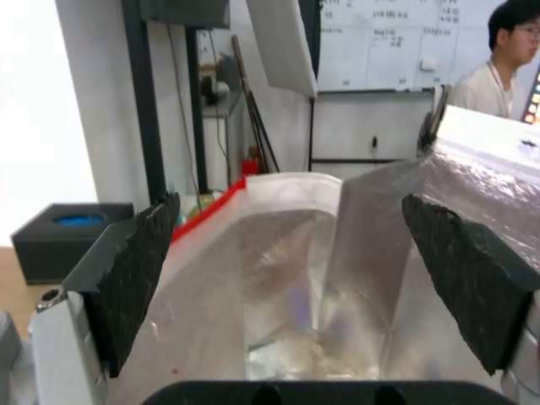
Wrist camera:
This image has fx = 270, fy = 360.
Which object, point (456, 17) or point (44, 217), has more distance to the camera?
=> point (456, 17)
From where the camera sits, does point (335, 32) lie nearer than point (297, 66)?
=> no
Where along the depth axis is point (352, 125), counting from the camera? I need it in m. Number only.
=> 2.86
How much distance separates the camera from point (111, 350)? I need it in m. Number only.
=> 0.07
